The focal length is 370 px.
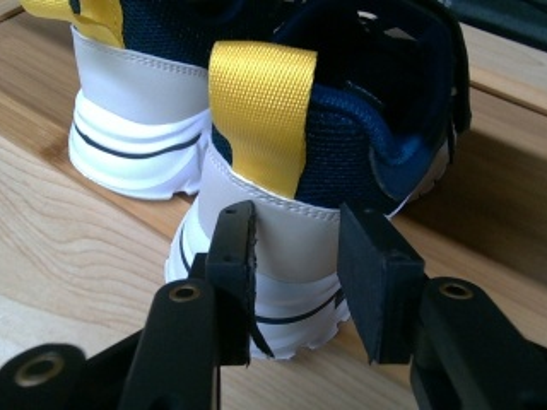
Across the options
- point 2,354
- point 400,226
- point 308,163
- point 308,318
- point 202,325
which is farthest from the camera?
point 400,226

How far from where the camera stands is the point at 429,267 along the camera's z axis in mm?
184

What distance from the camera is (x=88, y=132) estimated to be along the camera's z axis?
0.17 m

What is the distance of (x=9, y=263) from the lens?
174mm

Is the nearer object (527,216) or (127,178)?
(127,178)

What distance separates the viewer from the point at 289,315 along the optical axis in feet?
0.40

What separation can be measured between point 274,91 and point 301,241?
43mm

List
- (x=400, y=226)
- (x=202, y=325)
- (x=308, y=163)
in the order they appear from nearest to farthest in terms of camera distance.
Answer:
(x=202, y=325) → (x=308, y=163) → (x=400, y=226)

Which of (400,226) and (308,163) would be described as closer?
(308,163)

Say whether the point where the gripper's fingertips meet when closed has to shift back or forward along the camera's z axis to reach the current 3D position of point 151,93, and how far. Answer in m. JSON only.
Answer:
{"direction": "forward", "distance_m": 0.042}

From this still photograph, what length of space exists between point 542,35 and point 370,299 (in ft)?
6.83

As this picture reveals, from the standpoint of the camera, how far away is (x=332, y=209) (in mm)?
98

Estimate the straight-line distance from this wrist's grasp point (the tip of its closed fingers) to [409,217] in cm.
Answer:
10.9

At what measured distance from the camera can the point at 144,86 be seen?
152 millimetres

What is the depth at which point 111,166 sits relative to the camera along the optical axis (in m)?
0.17

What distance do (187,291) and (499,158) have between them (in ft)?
0.74

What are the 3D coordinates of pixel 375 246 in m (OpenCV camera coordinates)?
(0.021, 0.009, 0.077)

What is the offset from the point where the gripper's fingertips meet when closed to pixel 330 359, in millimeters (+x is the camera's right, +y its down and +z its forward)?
(18, 61, 49)

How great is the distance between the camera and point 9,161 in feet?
0.68

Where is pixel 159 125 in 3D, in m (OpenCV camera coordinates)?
(-0.051, -0.035, 0.165)

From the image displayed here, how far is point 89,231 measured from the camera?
0.611 feet

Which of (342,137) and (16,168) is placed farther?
(16,168)

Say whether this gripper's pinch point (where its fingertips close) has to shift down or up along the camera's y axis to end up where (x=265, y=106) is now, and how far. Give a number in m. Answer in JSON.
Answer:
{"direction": "up", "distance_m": 0.028}

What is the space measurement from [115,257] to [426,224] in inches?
6.29

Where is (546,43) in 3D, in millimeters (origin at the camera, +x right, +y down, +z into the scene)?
(1166, -692, 1601)

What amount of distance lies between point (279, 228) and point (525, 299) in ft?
0.48

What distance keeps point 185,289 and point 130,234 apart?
129 mm
